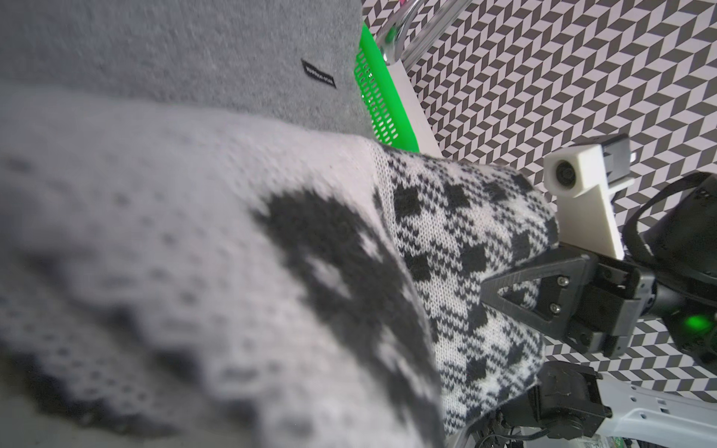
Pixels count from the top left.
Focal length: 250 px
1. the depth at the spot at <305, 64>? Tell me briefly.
The camera is separated from the spot at <305, 64> by 26.5 cm.
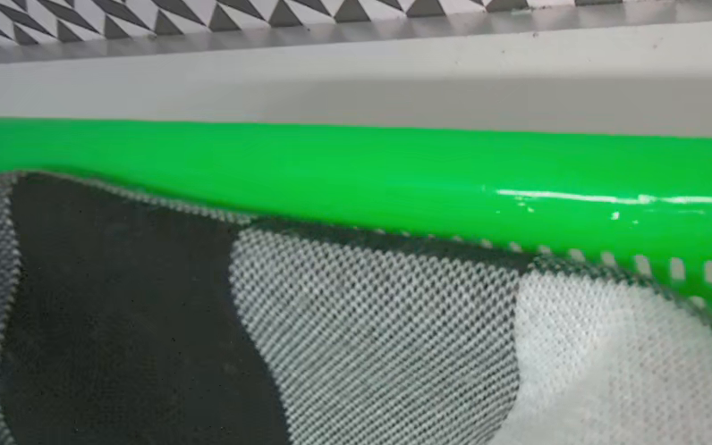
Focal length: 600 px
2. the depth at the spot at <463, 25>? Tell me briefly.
The camera is separated from the spot at <463, 25> by 31.8 cm.
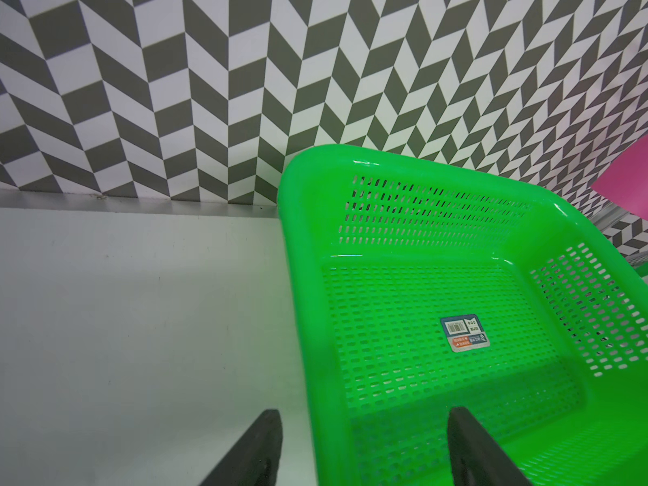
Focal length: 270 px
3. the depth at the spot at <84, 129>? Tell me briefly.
The camera is separated from the spot at <84, 129> by 21.6 cm.
